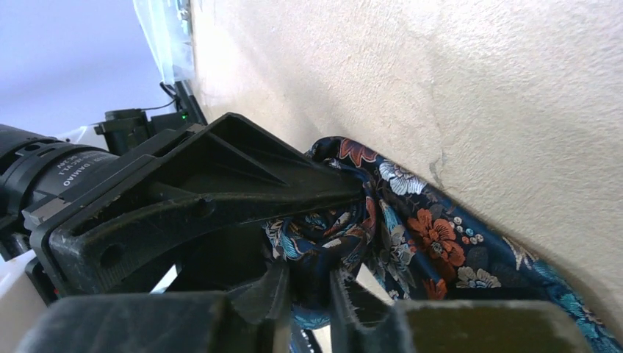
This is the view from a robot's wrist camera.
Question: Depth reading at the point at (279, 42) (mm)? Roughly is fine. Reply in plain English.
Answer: Roughly 216 millimeters from the viewpoint.

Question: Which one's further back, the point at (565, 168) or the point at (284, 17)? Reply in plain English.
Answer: My answer is the point at (284, 17).

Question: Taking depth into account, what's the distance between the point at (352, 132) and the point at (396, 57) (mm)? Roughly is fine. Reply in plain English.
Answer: roughly 49 millimeters

